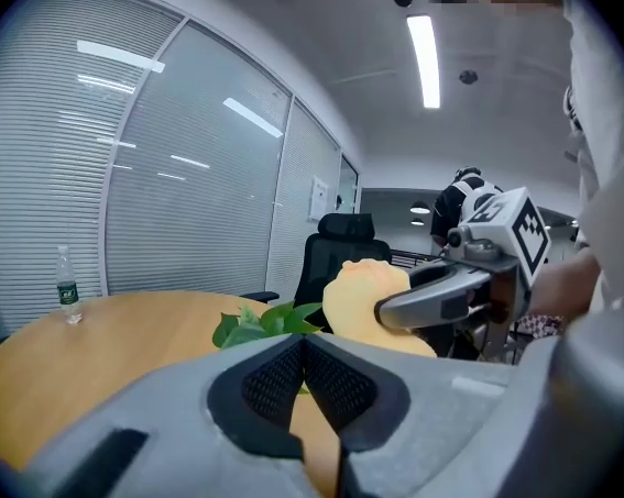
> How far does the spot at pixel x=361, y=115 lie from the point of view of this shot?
about 2.648 metres
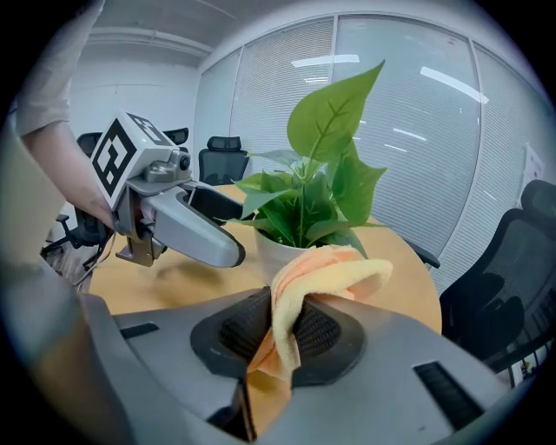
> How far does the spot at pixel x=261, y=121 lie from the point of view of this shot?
about 1.046 metres
